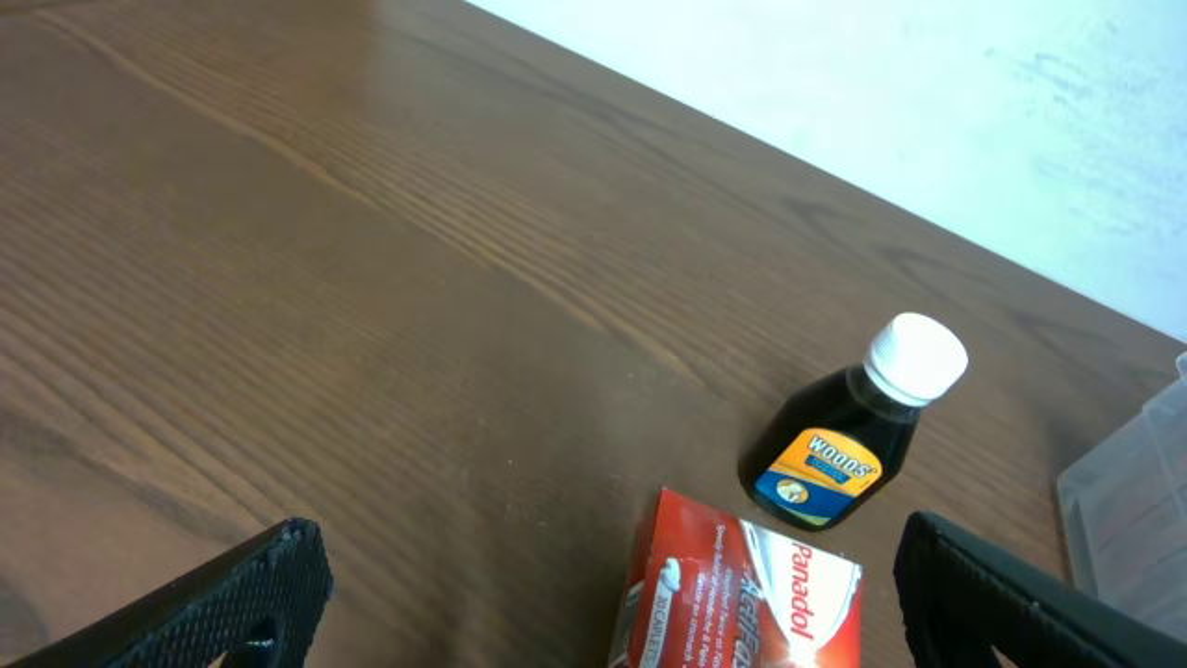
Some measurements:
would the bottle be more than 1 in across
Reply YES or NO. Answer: YES
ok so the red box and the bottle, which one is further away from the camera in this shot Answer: bottle
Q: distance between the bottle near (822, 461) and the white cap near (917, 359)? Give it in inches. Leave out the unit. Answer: 2.4
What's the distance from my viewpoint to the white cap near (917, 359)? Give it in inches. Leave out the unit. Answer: 8.4
